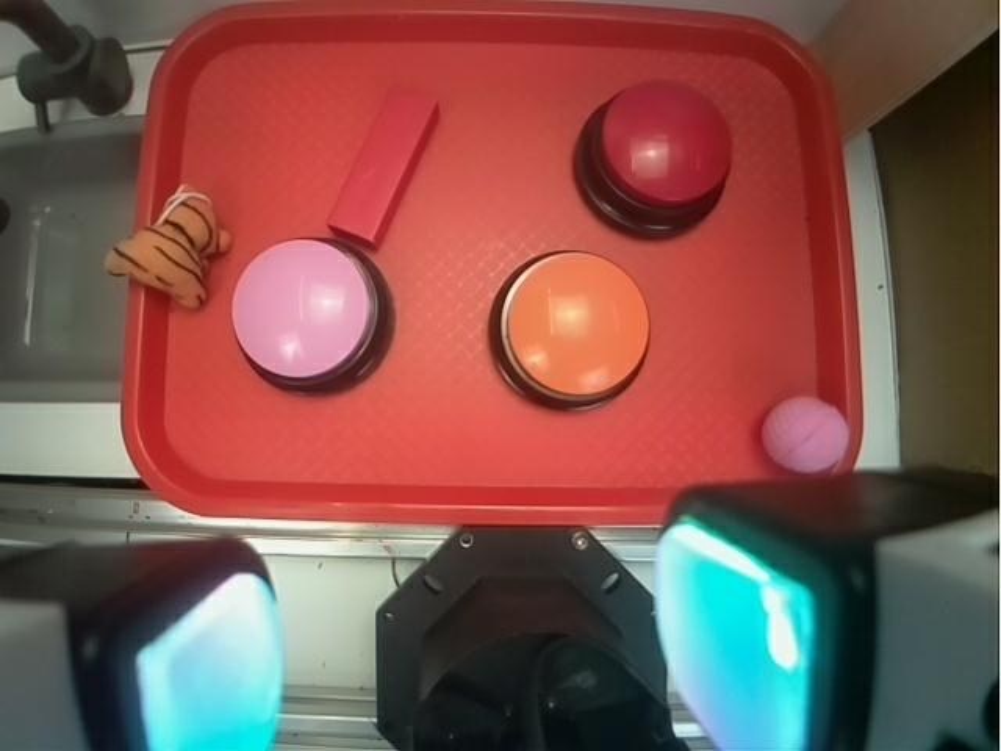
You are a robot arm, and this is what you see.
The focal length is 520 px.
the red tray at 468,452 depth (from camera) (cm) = 28.3
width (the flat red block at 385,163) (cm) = 3.0
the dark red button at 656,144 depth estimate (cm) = 25.7
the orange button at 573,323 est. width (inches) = 3.1
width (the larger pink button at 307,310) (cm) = 7.0
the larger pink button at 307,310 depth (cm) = 25.2
